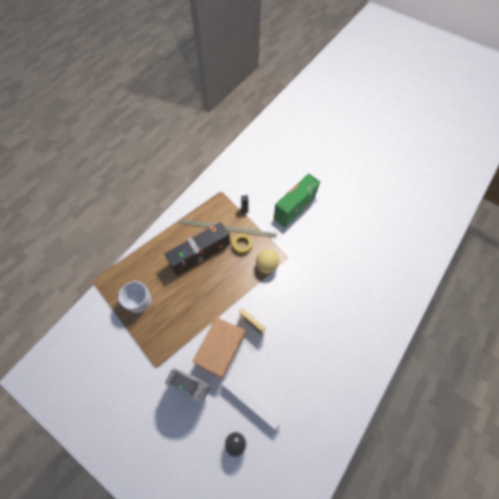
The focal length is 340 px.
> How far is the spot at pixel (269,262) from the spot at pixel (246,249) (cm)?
~7.9cm
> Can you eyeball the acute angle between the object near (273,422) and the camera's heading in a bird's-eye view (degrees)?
~53 degrees
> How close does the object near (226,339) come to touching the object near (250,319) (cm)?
~2.2cm
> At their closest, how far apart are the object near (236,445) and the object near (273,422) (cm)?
~4.5cm
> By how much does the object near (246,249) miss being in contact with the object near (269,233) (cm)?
~1.2cm
